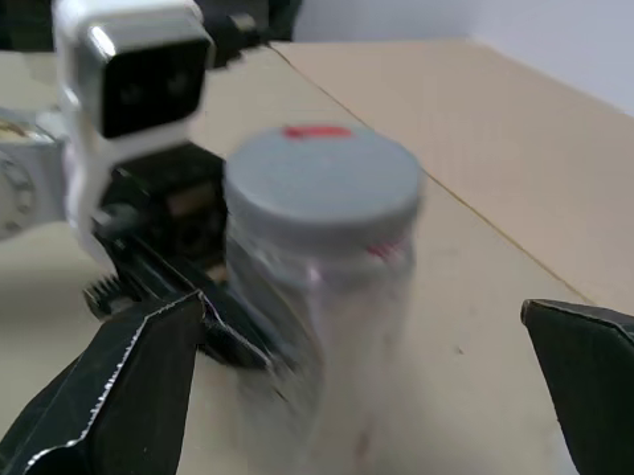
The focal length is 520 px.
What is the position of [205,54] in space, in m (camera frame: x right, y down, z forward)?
(-0.037, -0.061, 0.178)

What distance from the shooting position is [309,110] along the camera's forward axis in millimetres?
574

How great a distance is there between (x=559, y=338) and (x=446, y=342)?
0.726 ft

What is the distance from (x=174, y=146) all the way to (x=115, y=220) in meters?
0.037

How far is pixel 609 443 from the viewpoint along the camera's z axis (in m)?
0.075

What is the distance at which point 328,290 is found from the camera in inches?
4.95

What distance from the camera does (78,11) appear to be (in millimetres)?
159

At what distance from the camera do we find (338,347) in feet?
0.456

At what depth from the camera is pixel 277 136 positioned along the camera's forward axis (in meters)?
0.143

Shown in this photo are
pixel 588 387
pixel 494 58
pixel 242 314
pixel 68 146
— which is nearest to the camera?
pixel 588 387

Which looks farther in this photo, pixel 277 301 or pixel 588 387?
pixel 277 301

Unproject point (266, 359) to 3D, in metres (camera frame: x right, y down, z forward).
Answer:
(-0.015, 0.036, 0.153)

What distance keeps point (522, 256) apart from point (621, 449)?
33.6cm

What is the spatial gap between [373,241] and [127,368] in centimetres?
6.6

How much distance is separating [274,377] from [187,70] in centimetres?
10.5

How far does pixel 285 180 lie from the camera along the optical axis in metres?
0.125

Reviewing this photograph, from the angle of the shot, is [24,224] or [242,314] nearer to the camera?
[242,314]

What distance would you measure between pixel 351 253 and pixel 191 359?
1.73 inches

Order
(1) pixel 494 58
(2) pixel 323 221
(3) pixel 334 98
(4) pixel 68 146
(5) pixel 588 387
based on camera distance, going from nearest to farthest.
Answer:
(5) pixel 588 387 < (2) pixel 323 221 < (4) pixel 68 146 < (3) pixel 334 98 < (1) pixel 494 58

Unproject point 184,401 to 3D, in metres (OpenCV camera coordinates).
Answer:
(-0.023, 0.028, 0.089)

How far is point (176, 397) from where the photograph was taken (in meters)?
0.085

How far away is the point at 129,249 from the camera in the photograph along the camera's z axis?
186mm

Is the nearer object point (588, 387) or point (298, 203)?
point (588, 387)
